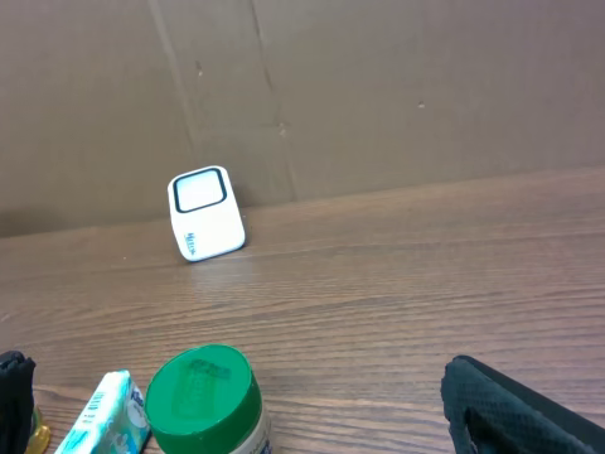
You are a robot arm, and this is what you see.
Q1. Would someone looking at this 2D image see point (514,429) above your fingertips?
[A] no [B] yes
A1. [A]

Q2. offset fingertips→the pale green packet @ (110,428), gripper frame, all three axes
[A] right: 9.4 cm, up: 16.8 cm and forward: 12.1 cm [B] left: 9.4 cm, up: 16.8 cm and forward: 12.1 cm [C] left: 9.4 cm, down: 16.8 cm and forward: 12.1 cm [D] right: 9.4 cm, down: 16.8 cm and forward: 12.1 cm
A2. [C]

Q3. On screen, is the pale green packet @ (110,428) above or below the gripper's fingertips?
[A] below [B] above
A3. [A]

